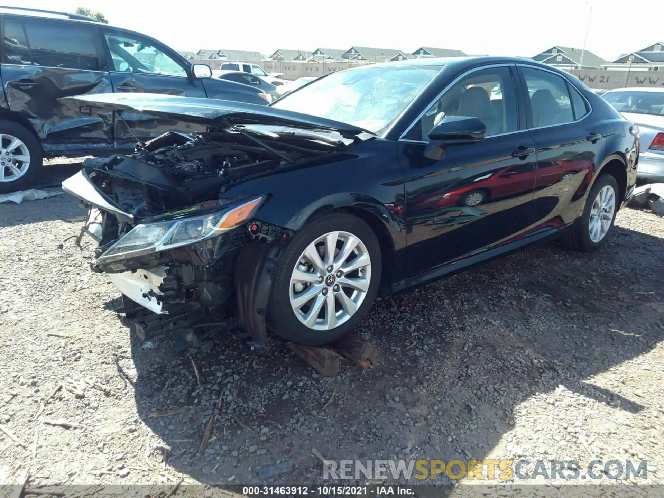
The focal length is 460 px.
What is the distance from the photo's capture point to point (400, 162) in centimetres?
280

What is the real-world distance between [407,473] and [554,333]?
5.44ft

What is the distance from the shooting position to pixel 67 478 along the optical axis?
1960mm

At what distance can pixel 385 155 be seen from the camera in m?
2.77

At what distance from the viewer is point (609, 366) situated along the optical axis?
9.21 ft

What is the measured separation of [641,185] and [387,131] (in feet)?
20.3

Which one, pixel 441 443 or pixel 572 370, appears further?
pixel 572 370

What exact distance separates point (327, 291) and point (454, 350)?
929 millimetres

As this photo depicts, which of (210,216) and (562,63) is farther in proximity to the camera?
(562,63)

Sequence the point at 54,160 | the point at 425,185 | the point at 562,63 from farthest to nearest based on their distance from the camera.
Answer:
the point at 562,63 → the point at 54,160 → the point at 425,185

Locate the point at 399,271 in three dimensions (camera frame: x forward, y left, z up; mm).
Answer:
(2914, -423, -142)

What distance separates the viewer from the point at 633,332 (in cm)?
319

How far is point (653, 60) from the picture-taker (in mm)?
44719

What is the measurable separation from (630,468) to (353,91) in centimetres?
284

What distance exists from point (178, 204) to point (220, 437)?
1.17m

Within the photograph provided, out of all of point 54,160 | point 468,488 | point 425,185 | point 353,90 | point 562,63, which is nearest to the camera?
point 468,488

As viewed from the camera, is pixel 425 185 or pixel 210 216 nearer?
pixel 210 216

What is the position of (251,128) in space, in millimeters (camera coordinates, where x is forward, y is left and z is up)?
(2695, 470, 699)

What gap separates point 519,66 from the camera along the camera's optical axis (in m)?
3.68

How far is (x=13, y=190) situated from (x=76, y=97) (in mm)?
3834

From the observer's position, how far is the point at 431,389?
2.54m

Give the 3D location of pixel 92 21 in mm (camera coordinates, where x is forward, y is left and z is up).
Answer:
(6254, 3227, 3073)

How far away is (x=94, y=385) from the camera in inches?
98.9
